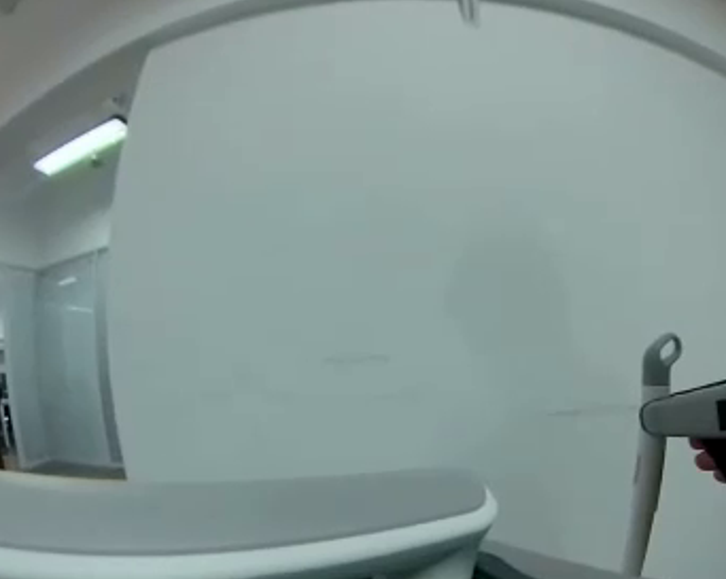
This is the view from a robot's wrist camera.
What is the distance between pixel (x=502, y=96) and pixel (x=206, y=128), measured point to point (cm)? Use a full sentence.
A straight line from pixel (x=502, y=96) to pixel (x=206, y=128) would be 76.5 cm long.

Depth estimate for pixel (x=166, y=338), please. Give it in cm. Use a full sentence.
Pixel (x=166, y=338) appears at a camera distance of 76.0 cm.

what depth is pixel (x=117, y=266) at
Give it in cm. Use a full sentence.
The distance between the lens and pixel (x=117, y=266) is 82.0 cm.

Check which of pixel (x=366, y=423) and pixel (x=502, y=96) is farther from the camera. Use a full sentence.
From the camera's viewpoint, the farther of pixel (x=366, y=423) and pixel (x=502, y=96) is pixel (x=502, y=96).

